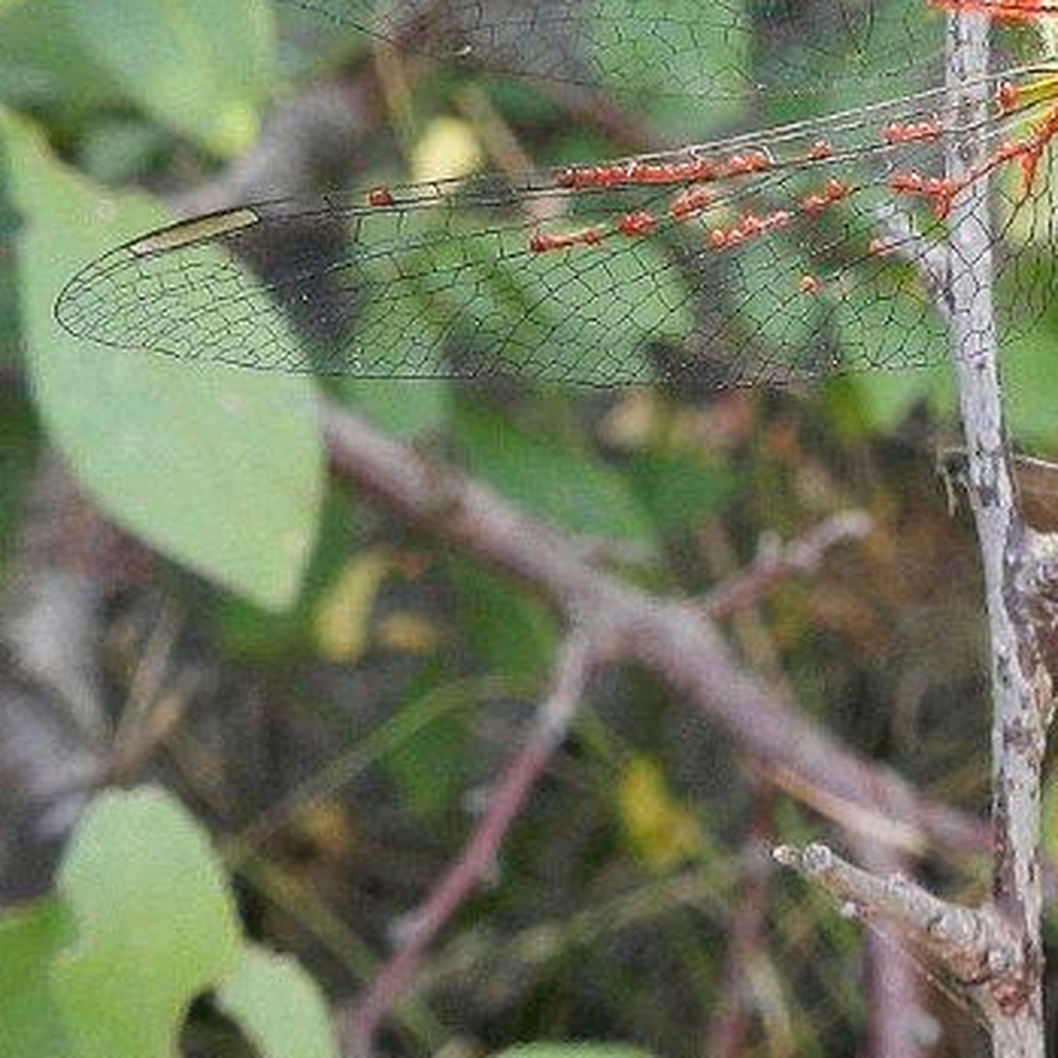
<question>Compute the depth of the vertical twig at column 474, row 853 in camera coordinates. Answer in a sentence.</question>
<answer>In camera coordinates, the vertical twig at column 474, row 853 has a depth of 0.137 meters.</answer>
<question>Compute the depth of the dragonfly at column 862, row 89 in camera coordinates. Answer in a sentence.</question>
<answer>In camera coordinates, the dragonfly at column 862, row 89 has a depth of 0.122 meters.</answer>
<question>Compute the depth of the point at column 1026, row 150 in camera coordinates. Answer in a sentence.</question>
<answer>In camera coordinates, the point at column 1026, row 150 has a depth of 0.112 meters.</answer>
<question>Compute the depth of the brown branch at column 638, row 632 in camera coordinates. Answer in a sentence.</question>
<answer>In camera coordinates, the brown branch at column 638, row 632 has a depth of 0.148 meters.</answer>
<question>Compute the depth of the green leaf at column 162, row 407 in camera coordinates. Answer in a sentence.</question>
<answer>In camera coordinates, the green leaf at column 162, row 407 has a depth of 0.124 meters.</answer>
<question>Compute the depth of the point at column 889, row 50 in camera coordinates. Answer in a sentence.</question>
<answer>In camera coordinates, the point at column 889, row 50 has a depth of 0.118 meters.</answer>
